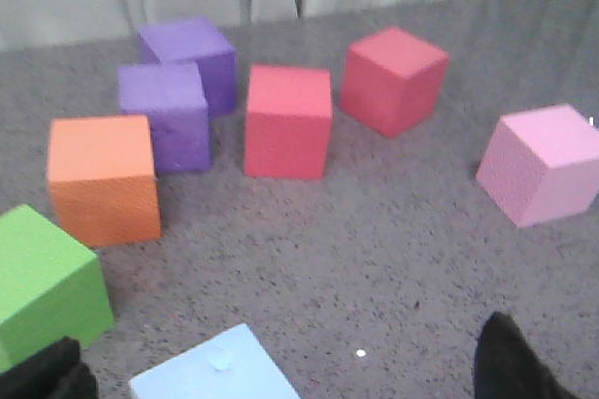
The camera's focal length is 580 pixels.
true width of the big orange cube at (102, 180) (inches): 2.3
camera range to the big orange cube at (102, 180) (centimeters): 34.0
